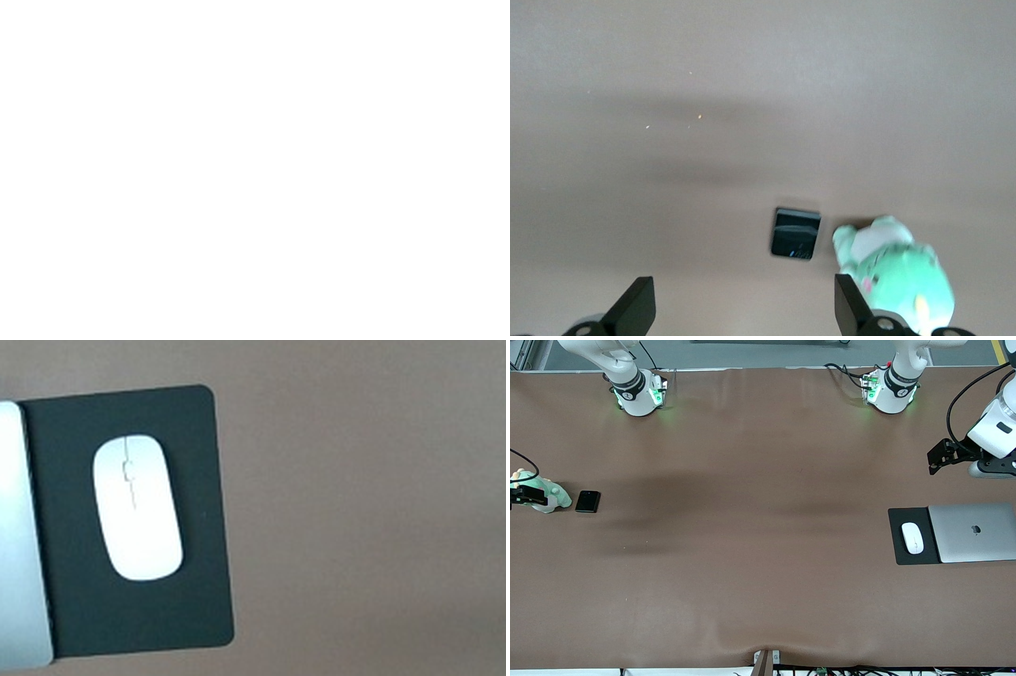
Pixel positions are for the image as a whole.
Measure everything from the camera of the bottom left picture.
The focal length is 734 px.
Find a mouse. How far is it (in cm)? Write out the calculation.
Position in the image: (140, 507)
Edges: (123, 436), (150, 579)
Size in the image = sqrt((150 - 123)**2 + (579 - 436)**2) = 146 px
Actual size ~ 11.3 cm
Depth = focal length * actual size / size in the image = 734 * 11.3 / 146 = 56.8 cm
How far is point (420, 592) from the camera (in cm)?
58.5
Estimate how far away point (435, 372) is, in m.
0.567
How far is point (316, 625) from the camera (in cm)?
58.9
